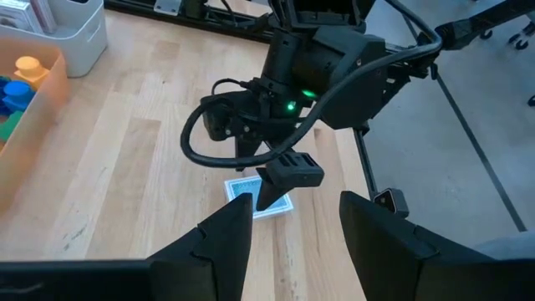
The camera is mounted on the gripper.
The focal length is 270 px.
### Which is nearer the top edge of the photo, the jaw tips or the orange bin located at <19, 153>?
The orange bin located at <19, 153> is nearer the top of the photo than the jaw tips.

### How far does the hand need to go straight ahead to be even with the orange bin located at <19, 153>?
0.212 meters or so.

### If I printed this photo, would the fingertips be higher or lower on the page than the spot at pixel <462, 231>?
The fingertips are higher in the photo.

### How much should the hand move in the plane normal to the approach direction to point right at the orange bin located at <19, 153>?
Shift 0.318 meters left and 0.057 meters down.

